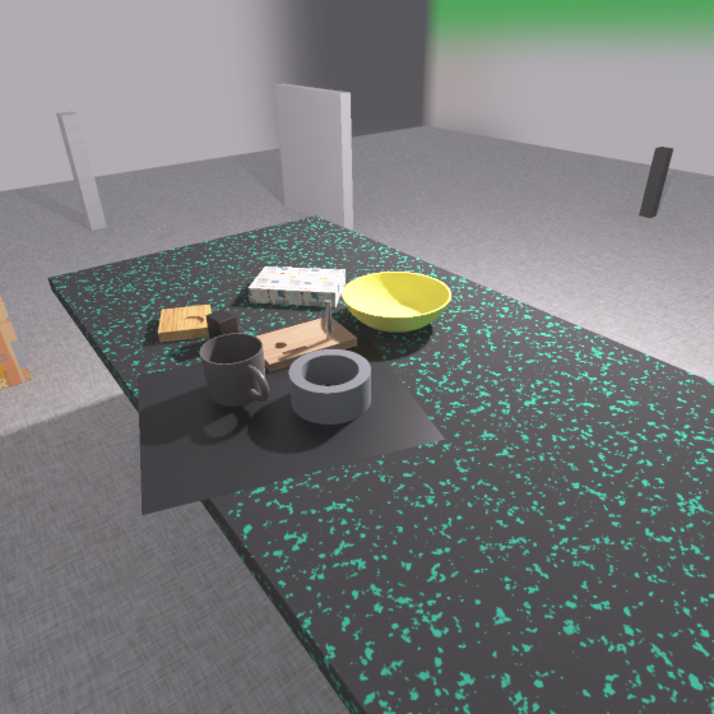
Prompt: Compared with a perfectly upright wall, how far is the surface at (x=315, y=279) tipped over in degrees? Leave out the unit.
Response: 90

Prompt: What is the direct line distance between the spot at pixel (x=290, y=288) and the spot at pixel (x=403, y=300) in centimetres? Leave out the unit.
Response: 20.2

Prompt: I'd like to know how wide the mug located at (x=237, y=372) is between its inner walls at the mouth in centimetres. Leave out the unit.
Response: 7.9

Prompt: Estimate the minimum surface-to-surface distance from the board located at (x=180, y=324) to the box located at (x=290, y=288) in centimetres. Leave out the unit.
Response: 7.3

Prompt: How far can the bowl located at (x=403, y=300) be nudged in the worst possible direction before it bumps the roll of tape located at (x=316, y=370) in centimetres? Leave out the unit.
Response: 10.7

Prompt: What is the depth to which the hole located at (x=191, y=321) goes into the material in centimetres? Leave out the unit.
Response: 0.4

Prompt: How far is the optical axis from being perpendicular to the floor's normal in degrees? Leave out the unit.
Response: 31

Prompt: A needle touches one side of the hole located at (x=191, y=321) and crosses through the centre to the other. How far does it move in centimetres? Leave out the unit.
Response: 4.0

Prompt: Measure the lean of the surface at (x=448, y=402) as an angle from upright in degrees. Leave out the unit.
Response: 90

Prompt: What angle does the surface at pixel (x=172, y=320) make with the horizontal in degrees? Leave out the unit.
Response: 1

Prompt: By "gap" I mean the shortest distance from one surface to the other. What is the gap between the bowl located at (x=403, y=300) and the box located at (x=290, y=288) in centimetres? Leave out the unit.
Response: 3.4

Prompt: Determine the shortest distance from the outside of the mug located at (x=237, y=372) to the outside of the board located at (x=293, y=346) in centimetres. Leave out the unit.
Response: 2.0

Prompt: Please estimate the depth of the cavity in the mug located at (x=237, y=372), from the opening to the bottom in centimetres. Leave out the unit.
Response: 6.0

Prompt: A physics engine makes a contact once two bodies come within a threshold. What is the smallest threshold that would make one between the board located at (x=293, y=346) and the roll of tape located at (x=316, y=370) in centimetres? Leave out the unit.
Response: 5.5

